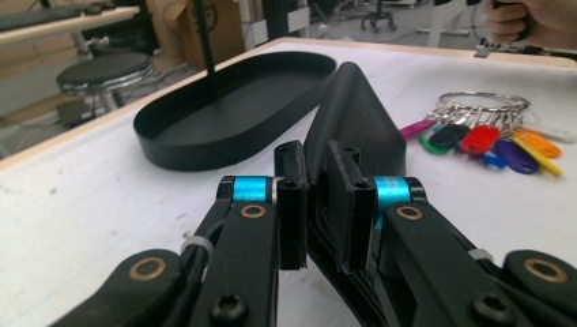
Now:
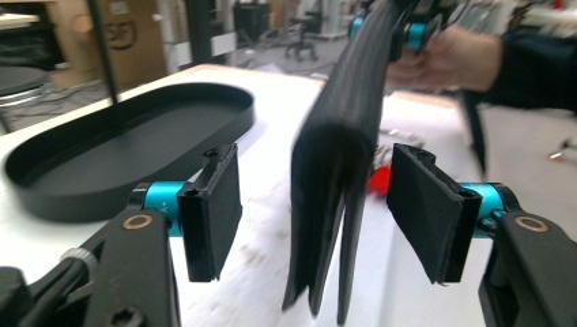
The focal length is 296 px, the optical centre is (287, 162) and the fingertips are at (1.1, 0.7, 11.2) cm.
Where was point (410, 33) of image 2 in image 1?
out of view
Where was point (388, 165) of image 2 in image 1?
[486, 126]
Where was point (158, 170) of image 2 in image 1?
[249, 129]
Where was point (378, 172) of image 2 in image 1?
[474, 132]
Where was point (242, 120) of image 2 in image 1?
[326, 84]
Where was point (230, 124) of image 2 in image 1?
[313, 89]
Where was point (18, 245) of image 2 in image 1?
[148, 186]
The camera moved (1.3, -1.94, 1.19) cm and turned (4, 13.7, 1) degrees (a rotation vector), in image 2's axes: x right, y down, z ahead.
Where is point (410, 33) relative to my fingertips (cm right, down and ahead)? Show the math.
In image 1: out of view, so can't triangulate
Depth ≈ 21.5 cm
Right of the camera = (x − centre x) × depth / focal length = (410 − 287) × 21.5 / 296 = 8.9 cm
Down from the camera = (y − centre y) × depth / focal length = (33 − 162) × 21.5 / 296 = -9.4 cm
Offset = (right, down, depth) − fingertips = (8.9, -9.4, 21.5) − (1.1, 0.7, 11.2) = (7.8, -10.1, 10.3) cm
Between the fingers? no
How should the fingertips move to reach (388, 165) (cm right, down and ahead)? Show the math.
In image 1: (486, 126)
Lens distortion: small
Corrected for the turn = (486, 126) rotated by (-4, -13.7, -1) degrees = (395, 147)
Shift in y = 147 − 165 = -18 px
Pixels from centre = 147 − 162 = -15 px
Depth = (focal length × move down − pixels from centre × move ahead) / shift = (296 × (-1.94) − (-15) × 1.19) / (-18) = (-574.24 − (-17.85)) / (-18) = -556.39 / (-18) = 30.9 cm
Right of the camera = (x − centre x) × depth / focal length = (388 − 287) × 30.9 / 296 = 10.5 cm
Down from the camera = (y − centre y) × depth / focal length = (165 − 162) × 30.9 / 296 = 0.3 cm
Offset = (right, down, depth) − fingertips = (10.5, 0.3, 30.9) − (1.1, 0.7, 11.2) = (9.4, -0.4, 19.7) cm
Between the fingers? no
